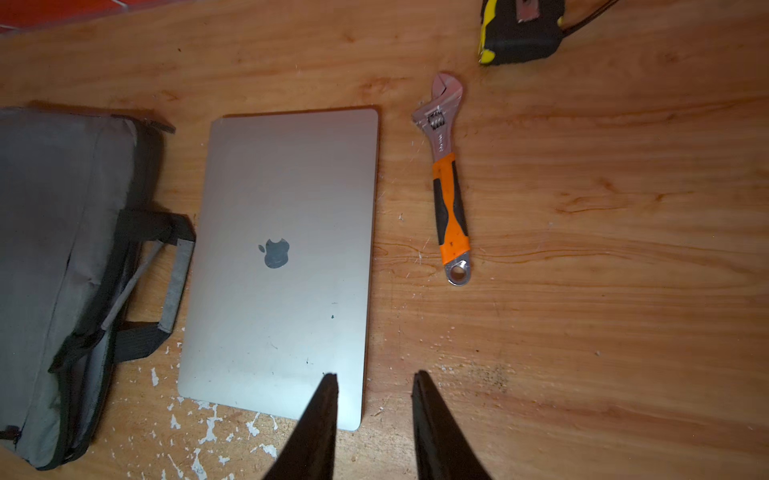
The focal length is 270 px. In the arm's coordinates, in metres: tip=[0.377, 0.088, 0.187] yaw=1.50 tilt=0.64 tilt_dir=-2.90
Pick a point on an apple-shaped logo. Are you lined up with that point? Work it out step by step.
Apple-shaped logo: at (274, 252)
Where the gripper would land, going straight down: (419, 317)
Gap right in the picture ≈ -0.162 m
Gap up in the picture ≈ 0.063 m
Picture right, in the arm's axes = (cos(yaw), sin(yaw)) = (cos(1.50), sin(1.50)) = (0.071, 0.997)
Picture up, in the arm's axes = (-sin(yaw), cos(yaw)) = (-0.997, 0.071)
Move = gap right * picture right + gap up * picture up = -0.162 * (0.071, 0.997) + 0.063 * (-0.997, 0.071) = (-0.074, -0.157) m
Goal = tip + move = (0.377, 0.088) + (-0.074, -0.157) = (0.303, -0.069) m
Distance to move = sqrt((-0.074)^2 + (-0.157)^2) = 0.174 m
Lined up (within 0.02 m)? 0.174 >= 0.02, so no
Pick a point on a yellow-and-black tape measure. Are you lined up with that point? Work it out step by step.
Yellow-and-black tape measure: at (518, 33)
Where the gripper would land, going straight down: (419, 317)
Gap right in the picture ≈ 0.098 m
Gap up in the picture ≈ 0.245 m
Picture right, in the arm's axes = (cos(yaw), sin(yaw)) = (cos(1.50), sin(1.50)) = (0.071, 0.997)
Picture up, in the arm's axes = (-sin(yaw), cos(yaw)) = (-0.997, 0.071)
Move = gap right * picture right + gap up * picture up = 0.098 * (0.071, 0.997) + 0.245 * (-0.997, 0.071) = (-0.237, 0.115) m
Goal = tip + move = (0.377, 0.088) + (-0.237, 0.115) = (0.140, 0.203) m
Distance to move = sqrt((-0.237)^2 + 0.115^2) = 0.263 m
Lined up (within 0.02 m)? 0.263 >= 0.02, so no
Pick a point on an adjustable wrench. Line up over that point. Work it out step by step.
Adjustable wrench: at (447, 183)
Where the gripper would land, going straight down: (419, 317)
Gap right in the picture ≈ 0.030 m
Gap up in the picture ≈ 0.121 m
Picture right, in the arm's axes = (cos(yaw), sin(yaw)) = (cos(1.50), sin(1.50)) = (0.071, 0.997)
Picture up, in the arm's axes = (-sin(yaw), cos(yaw)) = (-0.997, 0.071)
Move = gap right * picture right + gap up * picture up = 0.030 * (0.071, 0.997) + 0.121 * (-0.997, 0.071) = (-0.119, 0.039) m
Goal = tip + move = (0.377, 0.088) + (-0.119, 0.039) = (0.258, 0.127) m
Distance to move = sqrt((-0.119)^2 + 0.039^2) = 0.125 m
Lined up before the move (within 0.02 m)? 0.125 >= 0.02, so no
